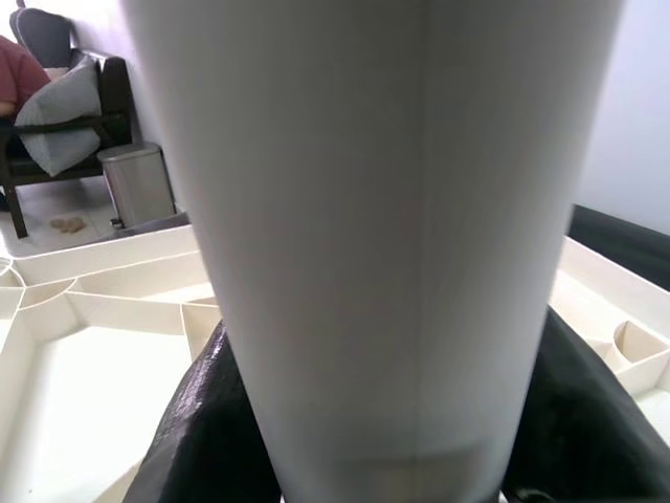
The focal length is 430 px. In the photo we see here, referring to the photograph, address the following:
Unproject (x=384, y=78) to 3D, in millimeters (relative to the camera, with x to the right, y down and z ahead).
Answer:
(4, -15, 38)

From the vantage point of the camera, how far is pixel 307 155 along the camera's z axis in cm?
4.1

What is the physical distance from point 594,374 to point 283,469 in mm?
47

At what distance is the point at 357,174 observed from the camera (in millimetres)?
41

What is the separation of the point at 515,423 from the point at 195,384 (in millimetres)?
46

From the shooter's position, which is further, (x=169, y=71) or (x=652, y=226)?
(x=652, y=226)

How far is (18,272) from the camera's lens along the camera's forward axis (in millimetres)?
313

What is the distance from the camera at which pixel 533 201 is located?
4.6cm

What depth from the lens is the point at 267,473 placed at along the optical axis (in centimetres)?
6.3

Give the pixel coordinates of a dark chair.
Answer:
(116,96)

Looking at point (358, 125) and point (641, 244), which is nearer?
point (358, 125)

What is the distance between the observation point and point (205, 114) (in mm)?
42

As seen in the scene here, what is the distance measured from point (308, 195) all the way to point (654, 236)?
483 millimetres

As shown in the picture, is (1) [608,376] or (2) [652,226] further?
(2) [652,226]

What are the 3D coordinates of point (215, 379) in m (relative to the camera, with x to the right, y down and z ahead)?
(-0.018, 0.020, 0.062)

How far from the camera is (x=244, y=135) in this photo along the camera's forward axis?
41 mm

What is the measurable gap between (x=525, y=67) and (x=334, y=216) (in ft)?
0.074

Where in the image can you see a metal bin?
[135, 180]

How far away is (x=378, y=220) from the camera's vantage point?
4.3 cm
